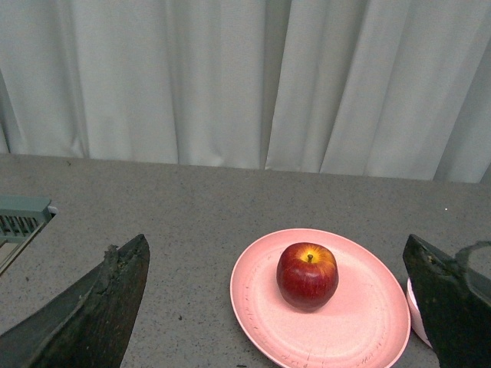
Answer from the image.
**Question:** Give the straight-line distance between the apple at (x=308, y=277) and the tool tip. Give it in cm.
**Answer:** approx. 27.4 centimeters

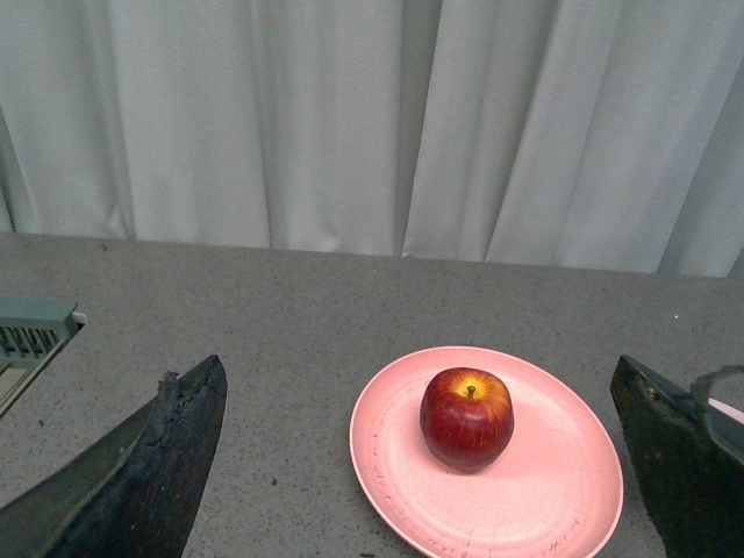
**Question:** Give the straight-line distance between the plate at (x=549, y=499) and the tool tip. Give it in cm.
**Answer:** approx. 34.1 centimeters

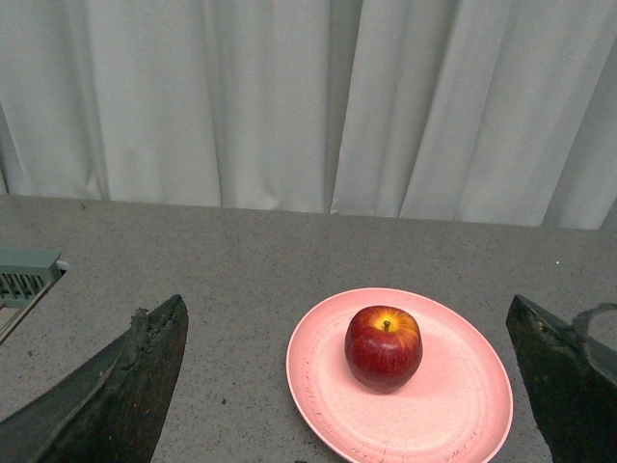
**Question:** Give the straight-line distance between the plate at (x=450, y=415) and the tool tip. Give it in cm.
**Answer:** approx. 33.9 centimeters

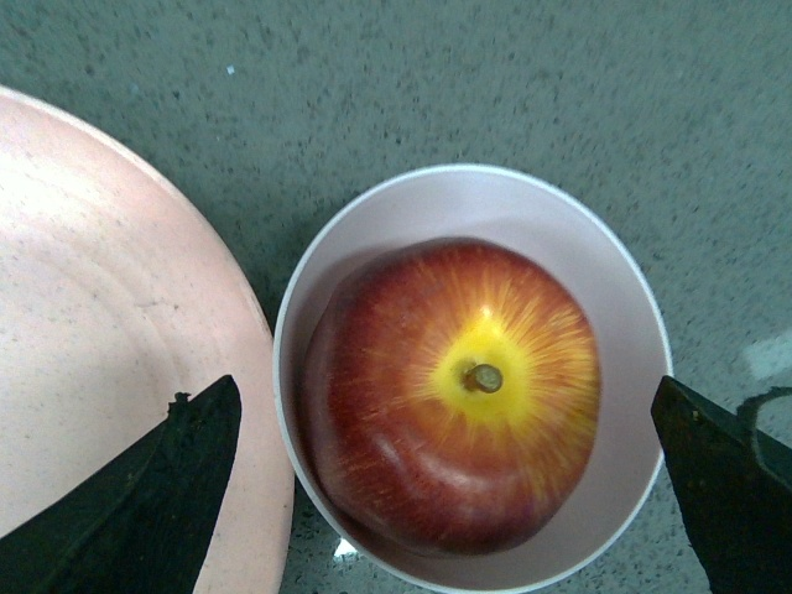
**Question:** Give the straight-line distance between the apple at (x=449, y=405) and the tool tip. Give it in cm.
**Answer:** approx. 0.5 centimeters

